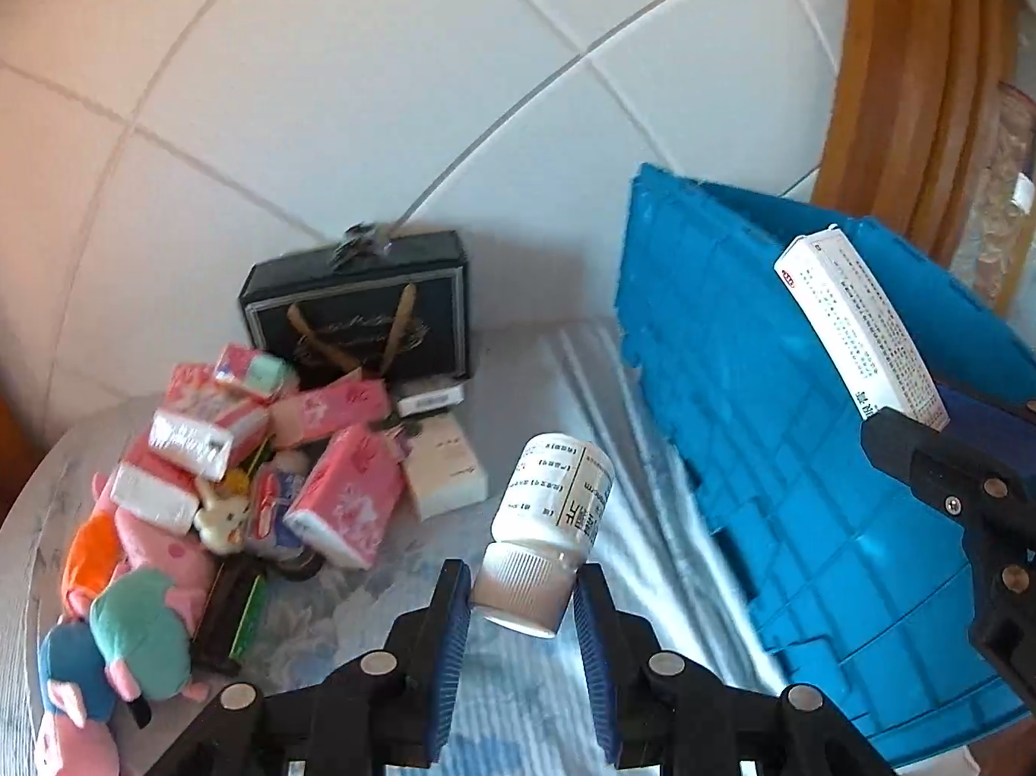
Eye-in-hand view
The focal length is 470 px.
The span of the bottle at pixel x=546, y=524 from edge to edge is 1 in.
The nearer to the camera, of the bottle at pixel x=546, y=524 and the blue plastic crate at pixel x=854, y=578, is the bottle.
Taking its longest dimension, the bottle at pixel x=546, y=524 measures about 2 in.
